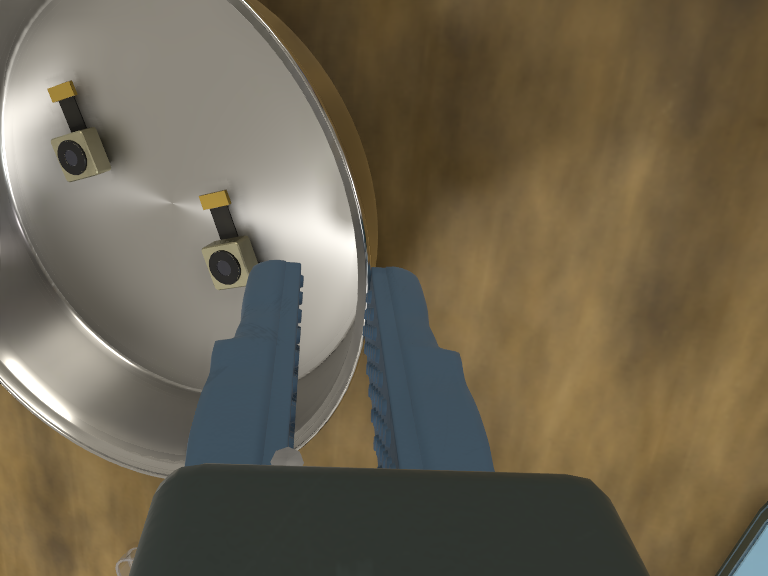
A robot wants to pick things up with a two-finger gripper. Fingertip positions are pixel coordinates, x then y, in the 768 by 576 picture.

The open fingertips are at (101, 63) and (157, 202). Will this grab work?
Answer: No

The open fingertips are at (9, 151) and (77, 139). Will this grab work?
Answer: No

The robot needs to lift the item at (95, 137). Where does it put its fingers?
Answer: [[46, 165], [134, 139]]

